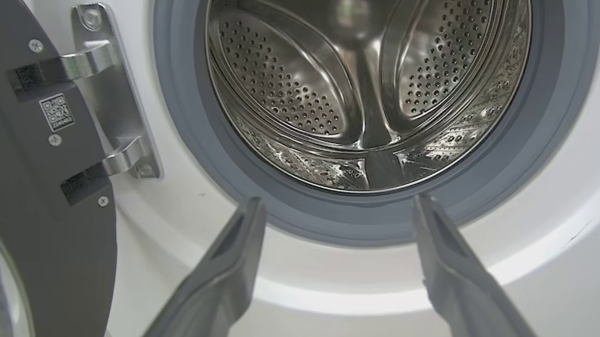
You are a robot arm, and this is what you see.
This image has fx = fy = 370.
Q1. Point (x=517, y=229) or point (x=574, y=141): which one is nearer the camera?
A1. point (x=574, y=141)

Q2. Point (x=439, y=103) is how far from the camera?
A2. approximately 70.9 cm

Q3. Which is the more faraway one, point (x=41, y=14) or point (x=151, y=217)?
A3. point (x=151, y=217)

